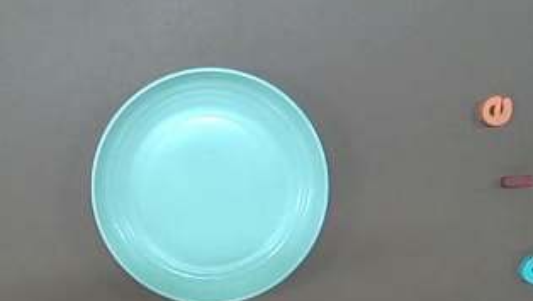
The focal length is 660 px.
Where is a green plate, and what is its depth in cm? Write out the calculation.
Location: (209, 186)
Opposite edges: (90, 187), (330, 187)
Span in the image = 330 - 90 = 240 px
True span ≈ 19.9 cm
Distance from the camera = focal length * true span / span in the image = 660 * 19.9 / 240 = 54.7 cm
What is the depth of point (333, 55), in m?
0.555
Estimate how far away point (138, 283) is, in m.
0.585
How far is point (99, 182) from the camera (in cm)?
54.5
